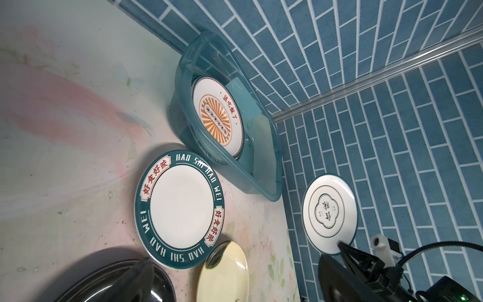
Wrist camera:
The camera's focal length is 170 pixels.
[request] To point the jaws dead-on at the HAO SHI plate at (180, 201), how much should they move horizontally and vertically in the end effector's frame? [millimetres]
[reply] left 93 mm and down 99 mm
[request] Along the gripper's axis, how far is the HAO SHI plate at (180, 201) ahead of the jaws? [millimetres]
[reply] roughly 178 mm
